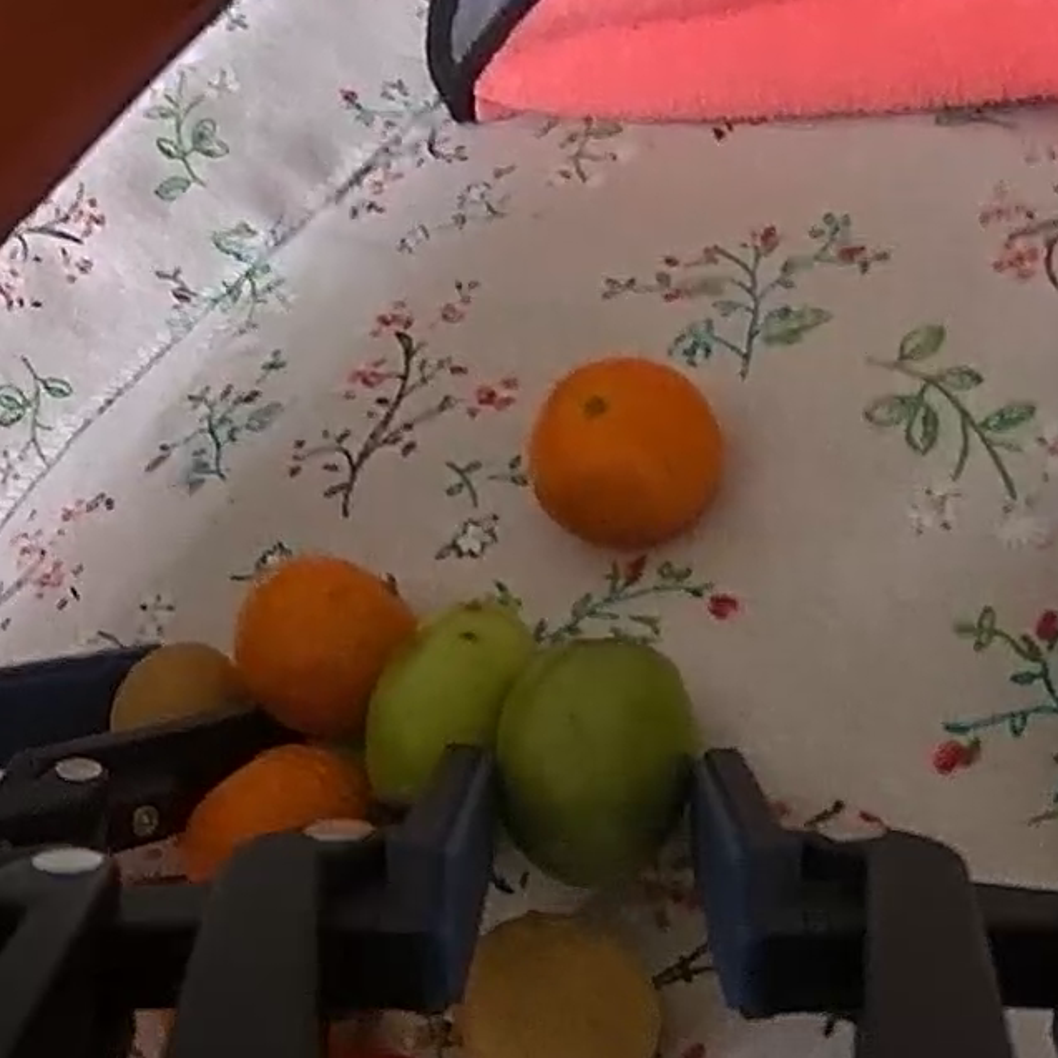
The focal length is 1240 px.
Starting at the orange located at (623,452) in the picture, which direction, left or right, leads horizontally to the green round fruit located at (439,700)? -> left
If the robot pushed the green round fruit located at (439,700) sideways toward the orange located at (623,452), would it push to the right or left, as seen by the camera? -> right
